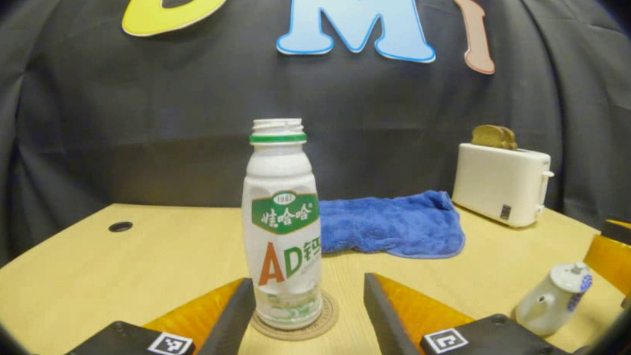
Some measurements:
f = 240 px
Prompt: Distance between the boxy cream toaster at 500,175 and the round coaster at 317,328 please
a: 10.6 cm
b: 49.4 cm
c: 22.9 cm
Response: b: 49.4 cm

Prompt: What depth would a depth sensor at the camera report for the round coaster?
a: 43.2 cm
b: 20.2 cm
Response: b: 20.2 cm

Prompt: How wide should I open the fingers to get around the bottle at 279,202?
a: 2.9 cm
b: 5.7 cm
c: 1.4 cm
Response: b: 5.7 cm

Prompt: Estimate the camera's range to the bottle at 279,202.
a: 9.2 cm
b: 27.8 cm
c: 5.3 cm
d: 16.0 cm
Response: d: 16.0 cm

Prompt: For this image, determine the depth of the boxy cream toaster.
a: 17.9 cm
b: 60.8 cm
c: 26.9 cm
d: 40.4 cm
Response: d: 40.4 cm

